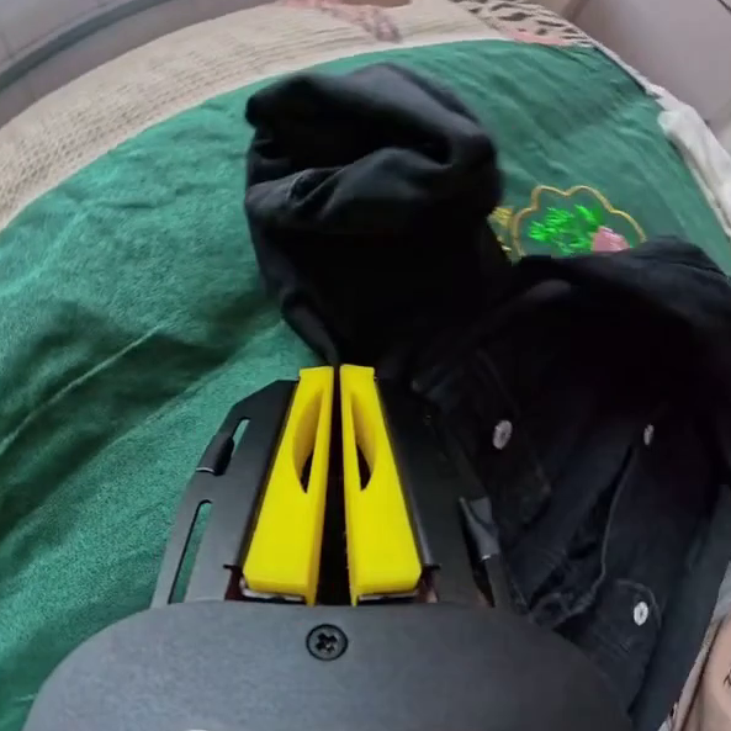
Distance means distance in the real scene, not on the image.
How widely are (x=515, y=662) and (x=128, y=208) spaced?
32.2 cm

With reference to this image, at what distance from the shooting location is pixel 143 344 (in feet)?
0.69

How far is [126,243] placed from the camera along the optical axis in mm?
211

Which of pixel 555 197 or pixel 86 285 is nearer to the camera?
pixel 86 285

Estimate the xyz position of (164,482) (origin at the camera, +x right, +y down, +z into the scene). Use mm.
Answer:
(-134, 78, 199)

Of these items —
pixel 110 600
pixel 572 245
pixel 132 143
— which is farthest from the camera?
pixel 572 245

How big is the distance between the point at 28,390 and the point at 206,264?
162 mm

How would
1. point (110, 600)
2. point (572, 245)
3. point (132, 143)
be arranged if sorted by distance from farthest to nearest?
point (572, 245)
point (132, 143)
point (110, 600)

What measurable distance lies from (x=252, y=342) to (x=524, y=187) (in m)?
0.33

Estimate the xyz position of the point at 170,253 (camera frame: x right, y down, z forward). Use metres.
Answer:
(-0.141, -0.084, 0.222)

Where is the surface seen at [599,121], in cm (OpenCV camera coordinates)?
(41.7, -42.7, 44.3)

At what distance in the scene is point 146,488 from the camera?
19.6 cm

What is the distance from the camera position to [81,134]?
24.8 centimetres

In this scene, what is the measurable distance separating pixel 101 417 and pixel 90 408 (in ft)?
0.03

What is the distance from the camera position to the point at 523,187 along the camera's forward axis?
13.16 inches

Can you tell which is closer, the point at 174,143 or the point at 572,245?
the point at 174,143

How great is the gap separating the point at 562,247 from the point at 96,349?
1.381ft

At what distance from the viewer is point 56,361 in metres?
0.18

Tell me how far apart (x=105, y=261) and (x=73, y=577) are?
235 millimetres

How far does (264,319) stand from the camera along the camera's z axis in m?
0.24

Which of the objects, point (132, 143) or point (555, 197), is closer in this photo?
point (132, 143)

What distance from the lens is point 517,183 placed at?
333 mm

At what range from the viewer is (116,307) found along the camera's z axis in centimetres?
20.3
